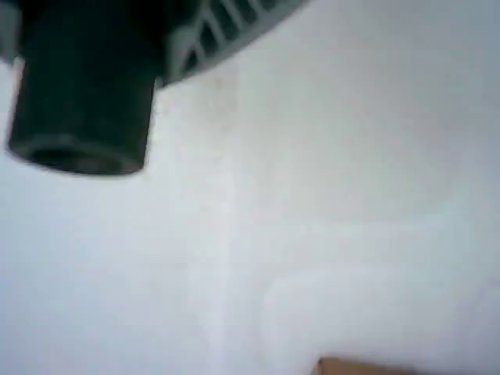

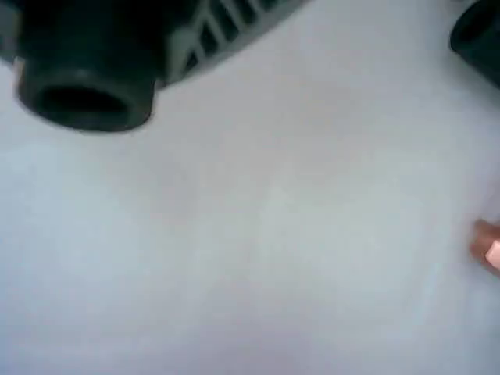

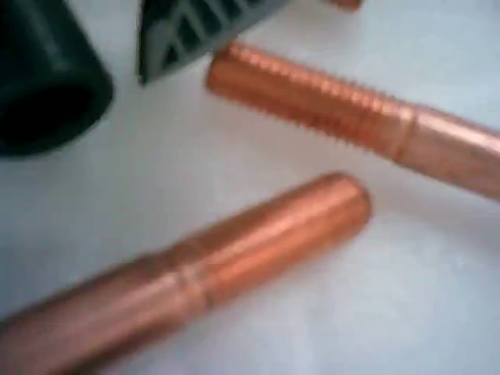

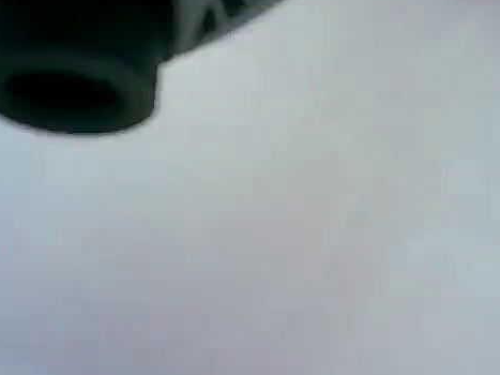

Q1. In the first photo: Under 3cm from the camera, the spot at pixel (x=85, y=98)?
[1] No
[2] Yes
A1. [1] No

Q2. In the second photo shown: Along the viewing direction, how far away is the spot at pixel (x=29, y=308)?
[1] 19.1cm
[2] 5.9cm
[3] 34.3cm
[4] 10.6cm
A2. [1] 19.1cm

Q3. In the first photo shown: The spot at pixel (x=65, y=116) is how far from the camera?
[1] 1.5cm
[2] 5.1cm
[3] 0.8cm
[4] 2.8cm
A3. [2] 5.1cm

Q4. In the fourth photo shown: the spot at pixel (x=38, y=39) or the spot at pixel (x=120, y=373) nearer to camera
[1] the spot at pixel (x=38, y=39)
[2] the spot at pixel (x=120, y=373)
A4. [1] the spot at pixel (x=38, y=39)

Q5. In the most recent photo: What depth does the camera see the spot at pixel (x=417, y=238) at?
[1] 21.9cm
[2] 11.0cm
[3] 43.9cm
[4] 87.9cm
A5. [1] 21.9cm

